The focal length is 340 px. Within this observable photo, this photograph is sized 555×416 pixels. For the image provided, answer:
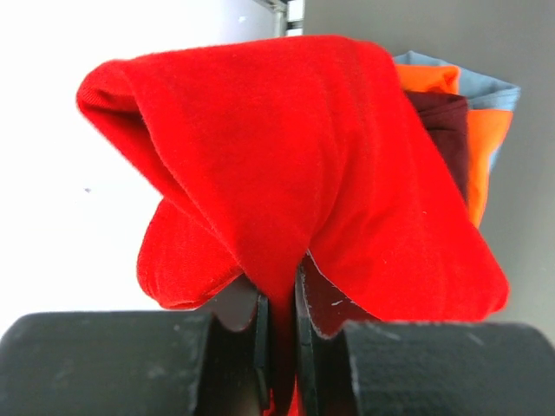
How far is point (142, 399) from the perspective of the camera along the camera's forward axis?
0.029 meters

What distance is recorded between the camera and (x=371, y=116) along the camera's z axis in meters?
0.174

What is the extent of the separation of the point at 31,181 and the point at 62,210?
1.14 inches

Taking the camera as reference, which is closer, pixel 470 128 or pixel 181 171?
pixel 181 171

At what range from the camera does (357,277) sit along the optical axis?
15.2 centimetres

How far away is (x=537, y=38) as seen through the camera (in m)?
0.251

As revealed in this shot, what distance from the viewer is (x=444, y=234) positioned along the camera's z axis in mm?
195

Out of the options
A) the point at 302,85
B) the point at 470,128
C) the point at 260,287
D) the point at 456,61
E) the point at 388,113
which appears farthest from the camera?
the point at 456,61

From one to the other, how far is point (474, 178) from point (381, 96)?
4.25 inches

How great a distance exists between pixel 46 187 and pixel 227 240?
202mm

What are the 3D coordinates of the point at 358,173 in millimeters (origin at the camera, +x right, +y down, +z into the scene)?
(36, -16, 157)

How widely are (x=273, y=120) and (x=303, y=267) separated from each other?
2.12 inches

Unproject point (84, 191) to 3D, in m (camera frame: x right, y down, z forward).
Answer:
(-0.150, -0.013, 0.256)

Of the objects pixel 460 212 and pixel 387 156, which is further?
pixel 460 212

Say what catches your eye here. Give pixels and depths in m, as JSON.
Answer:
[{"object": "grey-blue shirt", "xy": [496, 88], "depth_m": 0.258}, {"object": "maroon shirt", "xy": [442, 121], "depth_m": 0.234}, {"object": "orange shirt", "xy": [479, 156], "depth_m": 0.237}, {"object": "red shirt", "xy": [286, 165], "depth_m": 0.120}]

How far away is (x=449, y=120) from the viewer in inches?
9.19

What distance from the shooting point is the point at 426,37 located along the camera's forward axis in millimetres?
290

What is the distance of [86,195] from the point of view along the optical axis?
25.8 cm
